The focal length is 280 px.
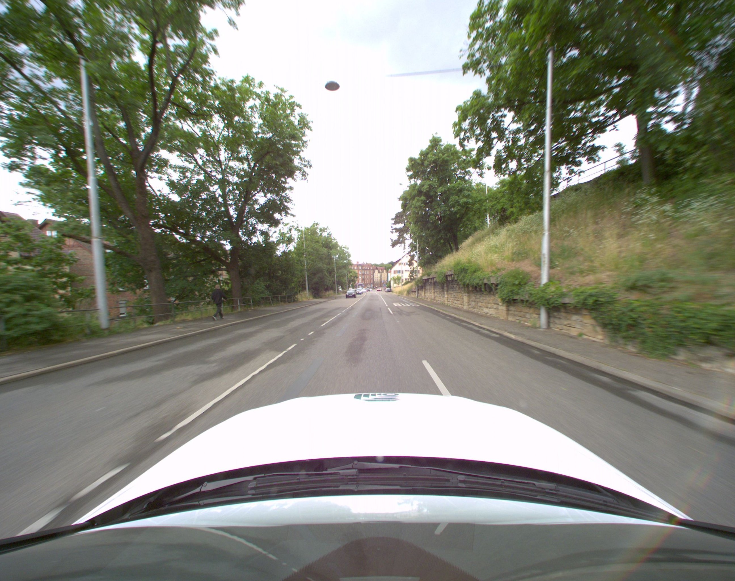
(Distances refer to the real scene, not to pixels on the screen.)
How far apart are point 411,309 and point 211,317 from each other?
39.5 ft

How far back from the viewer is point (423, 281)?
3278 centimetres

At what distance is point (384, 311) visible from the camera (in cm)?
1804

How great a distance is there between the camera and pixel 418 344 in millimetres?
7316

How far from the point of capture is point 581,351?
607cm

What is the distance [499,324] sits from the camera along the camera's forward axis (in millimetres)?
10817

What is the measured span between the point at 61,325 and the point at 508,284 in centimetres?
1506

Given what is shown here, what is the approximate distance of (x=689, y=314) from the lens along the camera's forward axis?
488 centimetres

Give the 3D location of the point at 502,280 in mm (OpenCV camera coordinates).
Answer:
(5548, -371, 11704)

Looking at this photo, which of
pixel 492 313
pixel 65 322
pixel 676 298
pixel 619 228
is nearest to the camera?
pixel 676 298

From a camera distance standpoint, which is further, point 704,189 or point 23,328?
point 704,189

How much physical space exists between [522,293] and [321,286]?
126 feet

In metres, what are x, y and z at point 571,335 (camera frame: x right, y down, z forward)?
(5.63, 1.29, 7.78)

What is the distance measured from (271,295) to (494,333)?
20.2 meters

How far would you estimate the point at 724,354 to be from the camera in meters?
4.53

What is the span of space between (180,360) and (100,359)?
221 centimetres

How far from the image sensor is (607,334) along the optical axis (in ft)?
21.5

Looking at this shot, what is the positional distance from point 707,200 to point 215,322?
18.1 m

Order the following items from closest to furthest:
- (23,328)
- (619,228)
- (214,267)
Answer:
(23,328), (619,228), (214,267)

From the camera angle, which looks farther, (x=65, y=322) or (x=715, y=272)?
(x=65, y=322)

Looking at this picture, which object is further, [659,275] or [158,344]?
[158,344]

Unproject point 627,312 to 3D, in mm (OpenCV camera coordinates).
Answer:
(5556, 504, 6002)

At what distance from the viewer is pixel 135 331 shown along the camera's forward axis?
9823 mm
